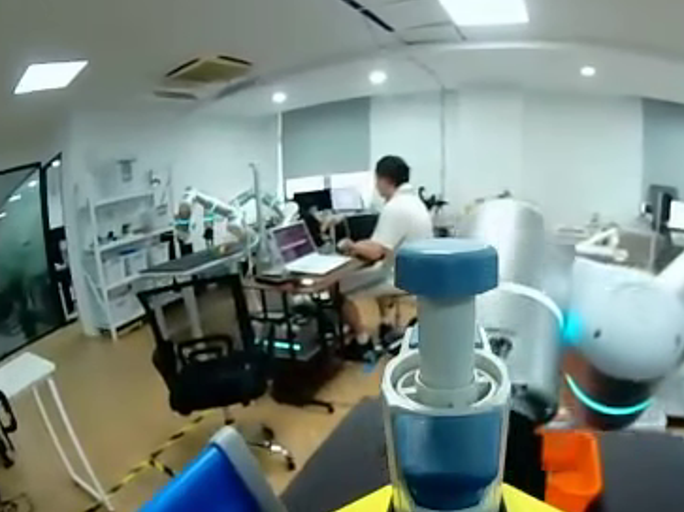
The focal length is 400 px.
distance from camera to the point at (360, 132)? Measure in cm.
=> 581.2 cm, roughly.
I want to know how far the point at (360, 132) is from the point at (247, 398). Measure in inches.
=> It's about 196.0 in.
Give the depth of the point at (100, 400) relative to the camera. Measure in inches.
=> 99.8 in.
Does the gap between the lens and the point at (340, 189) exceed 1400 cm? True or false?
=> False
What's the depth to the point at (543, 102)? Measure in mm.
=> It's 4490 mm away.
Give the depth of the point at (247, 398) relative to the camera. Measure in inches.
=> The camera is 58.3 in from the point at (247, 398).
